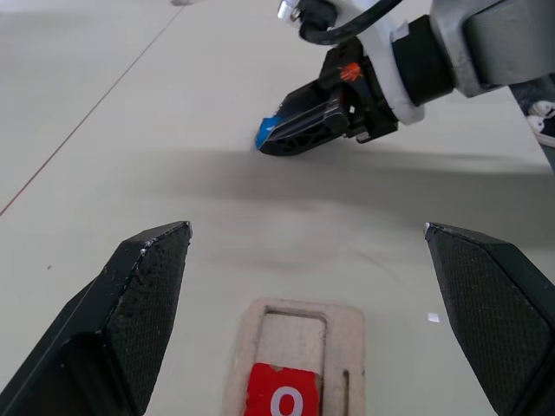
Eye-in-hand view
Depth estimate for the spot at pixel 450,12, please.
About 6.6 inches.

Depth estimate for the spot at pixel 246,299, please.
About 7.3 inches.

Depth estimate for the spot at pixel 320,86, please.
About 9.1 inches.

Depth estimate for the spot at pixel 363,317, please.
About 6.9 inches.

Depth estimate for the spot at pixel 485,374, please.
About 2.9 inches.

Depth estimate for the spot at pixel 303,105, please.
About 9.5 inches.

